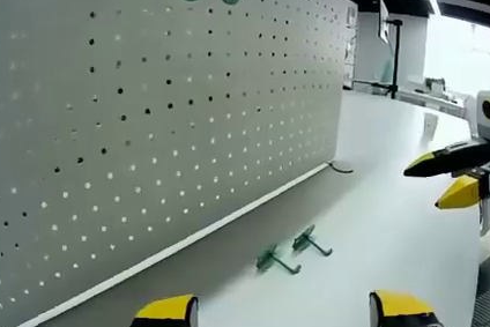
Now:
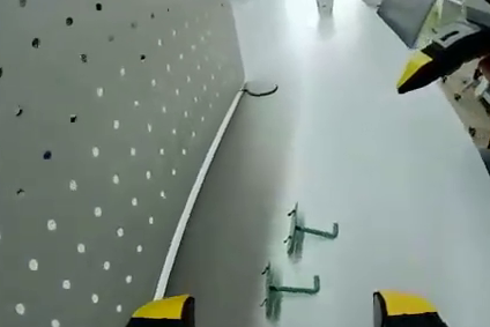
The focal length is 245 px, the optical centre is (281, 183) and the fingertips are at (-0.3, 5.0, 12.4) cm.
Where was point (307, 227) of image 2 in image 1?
[314, 241]
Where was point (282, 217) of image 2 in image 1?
[302, 229]
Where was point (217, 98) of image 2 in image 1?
[300, 160]
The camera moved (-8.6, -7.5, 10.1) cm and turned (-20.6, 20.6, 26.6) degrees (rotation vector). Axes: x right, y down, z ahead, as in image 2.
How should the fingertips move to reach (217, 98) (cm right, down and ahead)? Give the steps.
Same point in image 1: (300, 160)
Lens distortion: too large to triangulate
Depth by eye ≈ 28.8 cm
Right of the camera ≈ -8.0 cm
Down from the camera ≈ -10.6 cm
From the fingertips = (right, down, depth) - fingertips = (-8.0, -10.6, 28.8) - (-0.3, 5.0, 12.4) = (-7.7, -15.6, 16.4) cm
Would the fingertips close on that exact spot? no
